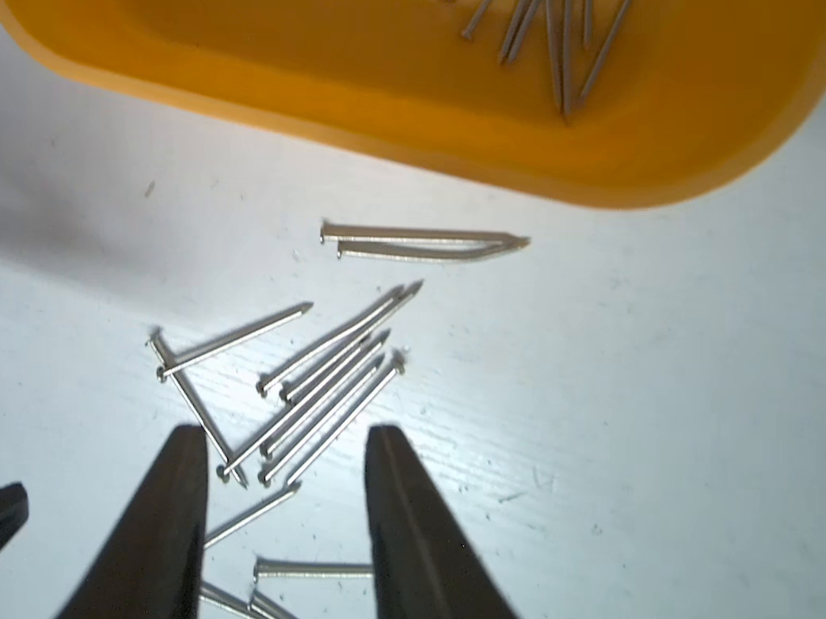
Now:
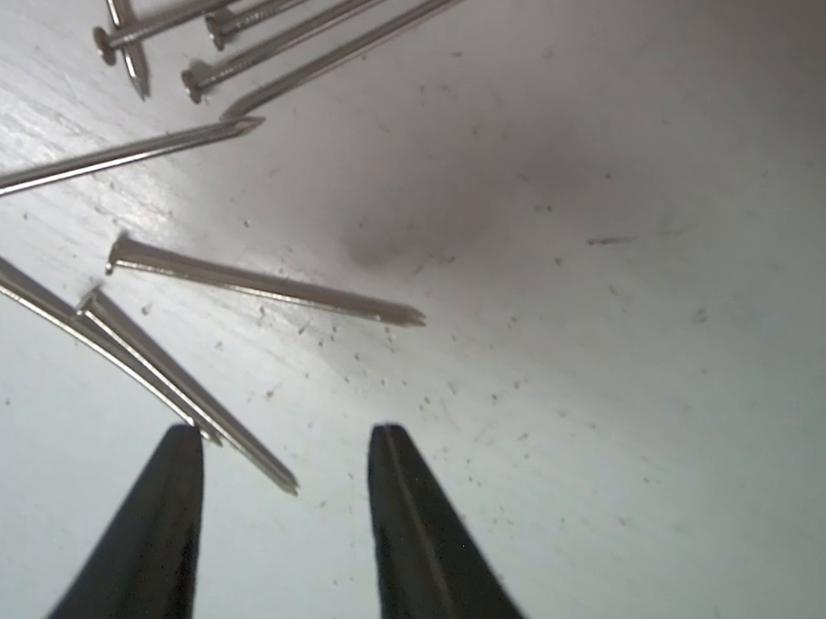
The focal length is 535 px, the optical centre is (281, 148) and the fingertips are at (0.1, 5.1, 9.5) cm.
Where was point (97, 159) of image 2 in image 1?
[235, 521]
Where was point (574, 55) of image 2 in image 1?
[436, 407]
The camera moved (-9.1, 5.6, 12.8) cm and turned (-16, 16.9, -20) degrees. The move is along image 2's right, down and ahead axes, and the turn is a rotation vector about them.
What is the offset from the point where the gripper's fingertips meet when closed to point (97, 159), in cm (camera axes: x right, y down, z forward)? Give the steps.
Same point in image 1: (235, 521)
Lens distortion: small, but non-square pixels can throw off triangulation
Depth ≈ 11.4 cm
Right of the camera = (x - centre x) · depth / focal length = (97 - 281) · 11.4 / 535 = -3.9 cm
Down from the camera = (y - centre y) · depth / focal length = (159 - 148) · 11.4 / 535 = 0.2 cm
Offset = (right, down, depth) - fingertips = (-3.9, 0.2, 11.4) - (0.1, 5.1, 9.5) = (-4.0, -4.9, 1.9) cm
Between the fingers? no
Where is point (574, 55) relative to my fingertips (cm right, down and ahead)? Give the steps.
Same point in image 1: (436, 407)
Lens distortion: small
With the camera's turn undone = (436, 407) rotated by (16, -16.9, 20) degrees = (207, 246)
Shift in x = 207 - 574 = -367 px
Pixels from centre = 207 - 281 = -74 px
Depth = (focal length · move right - pixels from centre · move ahead) / shift = (535 · (-9.1) - (-74) · 12.8) / (-367) = (-4868.5 - (-947.2)) / (-367) = -3921.3 / (-367) = 10.7 cm
Right of the camera ≈ 5.9 cm
Down from the camera ≈ -1.7 cm
Offset = (right, down, depth) - fingertips = (5.9, -1.7, 10.7) - (0.1, 5.1, 9.5) = (5.8, -6.8, 1.2) cm
Between the fingers? no
